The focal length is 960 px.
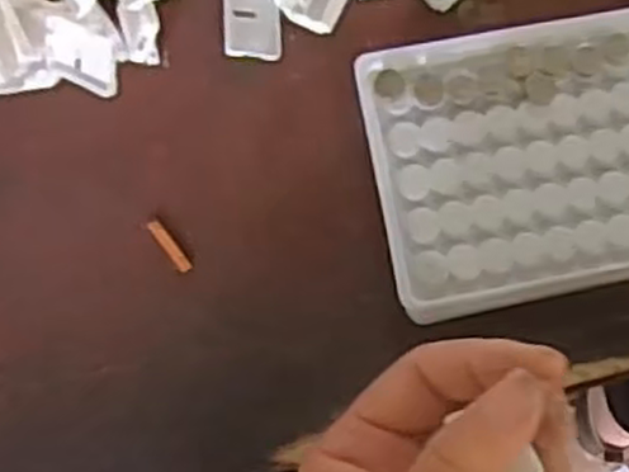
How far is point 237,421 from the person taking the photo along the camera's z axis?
35.7 centimetres

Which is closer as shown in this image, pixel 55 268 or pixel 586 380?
pixel 586 380

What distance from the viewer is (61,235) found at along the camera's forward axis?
1.273 feet

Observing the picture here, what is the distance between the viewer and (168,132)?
388 mm

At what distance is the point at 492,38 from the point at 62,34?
148 millimetres

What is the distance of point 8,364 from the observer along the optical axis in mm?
379

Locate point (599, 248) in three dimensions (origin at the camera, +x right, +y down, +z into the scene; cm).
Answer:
(10.1, 0.3, 33.4)

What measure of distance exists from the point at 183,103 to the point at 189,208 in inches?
1.57

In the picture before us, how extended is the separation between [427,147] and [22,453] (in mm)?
179

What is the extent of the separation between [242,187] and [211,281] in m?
0.037

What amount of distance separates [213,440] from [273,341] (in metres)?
0.041

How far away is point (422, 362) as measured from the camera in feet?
0.906

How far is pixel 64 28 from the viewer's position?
1.216 feet

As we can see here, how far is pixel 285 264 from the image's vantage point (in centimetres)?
37.2

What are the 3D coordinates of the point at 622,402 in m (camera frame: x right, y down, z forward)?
(0.249, 0.135, 0.751)

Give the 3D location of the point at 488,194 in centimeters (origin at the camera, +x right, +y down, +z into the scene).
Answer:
(6.3, -1.5, 34.5)

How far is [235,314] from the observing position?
37.0 centimetres

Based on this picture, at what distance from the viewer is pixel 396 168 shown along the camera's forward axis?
353mm

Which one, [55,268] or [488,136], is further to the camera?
[55,268]

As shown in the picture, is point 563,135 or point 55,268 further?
point 55,268
